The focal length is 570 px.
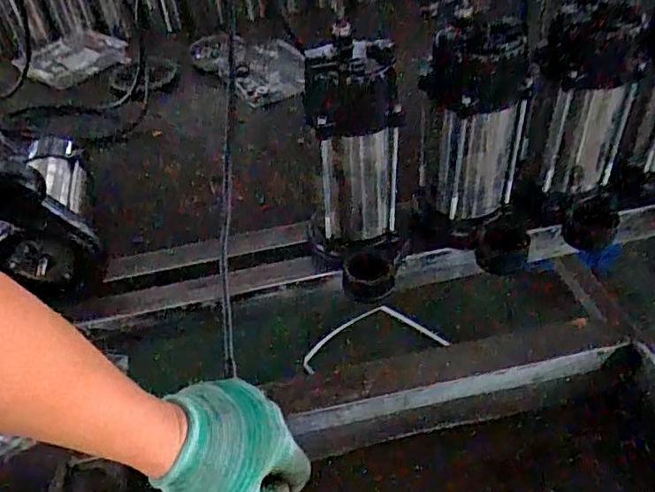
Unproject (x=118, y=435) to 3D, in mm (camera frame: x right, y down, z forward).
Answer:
(-133, 121, 363)

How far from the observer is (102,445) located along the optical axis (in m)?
0.369

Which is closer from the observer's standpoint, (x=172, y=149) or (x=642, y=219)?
(x=642, y=219)

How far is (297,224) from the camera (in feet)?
2.386

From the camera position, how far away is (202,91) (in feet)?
3.680

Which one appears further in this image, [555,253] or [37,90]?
[37,90]

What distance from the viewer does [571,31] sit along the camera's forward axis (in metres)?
0.560

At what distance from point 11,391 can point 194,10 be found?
1026 mm

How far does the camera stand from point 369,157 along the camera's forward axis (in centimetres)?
58.7

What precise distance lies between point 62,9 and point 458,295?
0.960 meters

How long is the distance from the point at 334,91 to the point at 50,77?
71.9 cm

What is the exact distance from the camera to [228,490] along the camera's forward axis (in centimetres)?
41.4

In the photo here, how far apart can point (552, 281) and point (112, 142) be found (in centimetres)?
73.9

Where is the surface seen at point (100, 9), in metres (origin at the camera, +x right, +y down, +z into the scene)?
(-0.454, -0.473, 1.135)

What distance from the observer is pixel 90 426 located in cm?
34.9

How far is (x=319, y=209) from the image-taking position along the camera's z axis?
70.2cm

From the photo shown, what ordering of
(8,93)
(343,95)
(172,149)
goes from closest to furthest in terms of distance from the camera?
(343,95) < (172,149) < (8,93)

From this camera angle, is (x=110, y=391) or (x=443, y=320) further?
(x=443, y=320)

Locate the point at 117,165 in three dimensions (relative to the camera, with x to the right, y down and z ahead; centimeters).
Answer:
(-35.9, -13.7, 96.9)

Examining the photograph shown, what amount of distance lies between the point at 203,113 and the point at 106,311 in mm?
610

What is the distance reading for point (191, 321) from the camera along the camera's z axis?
64.7 centimetres

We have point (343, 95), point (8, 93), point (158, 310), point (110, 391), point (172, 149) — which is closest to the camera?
point (110, 391)

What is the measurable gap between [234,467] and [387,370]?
0.624 feet
